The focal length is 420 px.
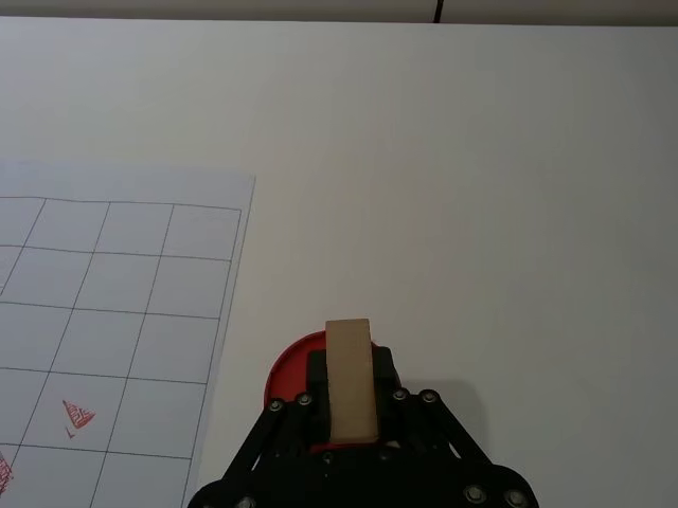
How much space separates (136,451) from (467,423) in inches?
6.37

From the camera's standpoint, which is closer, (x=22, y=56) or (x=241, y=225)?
(x=241, y=225)

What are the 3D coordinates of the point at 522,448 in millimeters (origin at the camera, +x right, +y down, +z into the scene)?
(92, 95, 203)

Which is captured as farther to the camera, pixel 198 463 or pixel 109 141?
pixel 109 141

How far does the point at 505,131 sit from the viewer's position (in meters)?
0.280

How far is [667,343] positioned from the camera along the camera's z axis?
22.7 cm

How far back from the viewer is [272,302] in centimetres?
23.3

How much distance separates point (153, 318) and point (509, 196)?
0.223m

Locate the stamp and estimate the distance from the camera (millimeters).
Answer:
[351,382], 165 millimeters

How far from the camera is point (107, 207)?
25.3 centimetres

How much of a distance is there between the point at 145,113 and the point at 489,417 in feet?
0.932

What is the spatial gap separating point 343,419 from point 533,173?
20.2 cm

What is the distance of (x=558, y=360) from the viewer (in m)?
0.222

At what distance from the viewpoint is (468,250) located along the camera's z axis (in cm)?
24.8

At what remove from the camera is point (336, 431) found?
158 millimetres

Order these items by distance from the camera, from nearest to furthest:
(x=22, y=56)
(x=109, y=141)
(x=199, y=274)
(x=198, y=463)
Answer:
(x=198, y=463), (x=199, y=274), (x=109, y=141), (x=22, y=56)

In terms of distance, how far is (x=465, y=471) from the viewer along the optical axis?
11.8 cm

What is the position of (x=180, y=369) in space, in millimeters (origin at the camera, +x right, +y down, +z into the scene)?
(-81, 60, 216)
